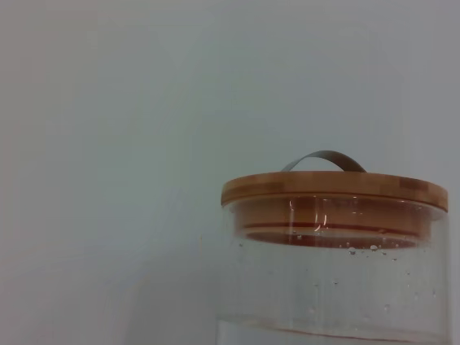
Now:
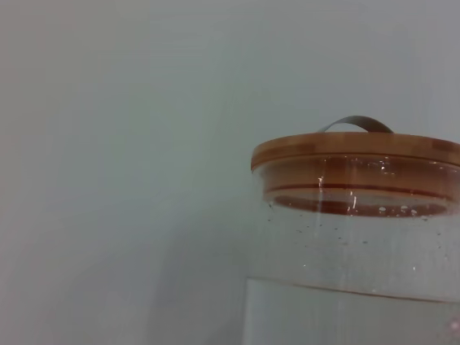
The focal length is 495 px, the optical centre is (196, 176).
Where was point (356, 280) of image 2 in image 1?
[328, 322]
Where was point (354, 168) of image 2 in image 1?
[323, 207]
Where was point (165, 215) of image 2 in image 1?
[136, 251]
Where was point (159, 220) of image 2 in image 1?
[131, 256]
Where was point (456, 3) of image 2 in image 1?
[421, 36]
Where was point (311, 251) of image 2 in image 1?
[283, 292]
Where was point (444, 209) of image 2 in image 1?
[414, 247]
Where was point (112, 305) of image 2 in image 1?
out of view
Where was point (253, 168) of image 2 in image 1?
[223, 204]
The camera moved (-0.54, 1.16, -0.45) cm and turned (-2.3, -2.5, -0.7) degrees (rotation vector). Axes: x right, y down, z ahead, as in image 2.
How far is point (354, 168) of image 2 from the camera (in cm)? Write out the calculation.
In image 1: (323, 207)
Lens distortion: small
With the camera's turn undone = (323, 207) rotated by (2.3, 2.5, 0.7) degrees = (346, 189)
Shift in y = 189 − 168 = 21 px
Pixels from centre = 189 − 176 = 13 px
Depth = (focal length × move down − pixels from centre × move ahead) / shift = (495 × 1.16 − 13 × (-0.45)) / 21 = (574.2 − (-5.85)) / 21 = 580.05 / 21 = 27.6 cm
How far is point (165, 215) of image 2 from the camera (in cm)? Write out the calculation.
In image 1: (136, 251)
Lens distortion: small
With the camera's turn undone = (136, 251) rotated by (2.3, 2.5, 0.7) degrees = (157, 230)
Shift in y = 230 − 215 = 15 px
Pixels from centre = 230 − 176 = 54 px
Depth = (focal length × move down − pixels from centre × move ahead) / shift = (495 × 1.16 − 54 × (-0.45)) / 15 = (574.2 − (-24.3)) / 15 = 598.5 / 15 = 39.9 cm
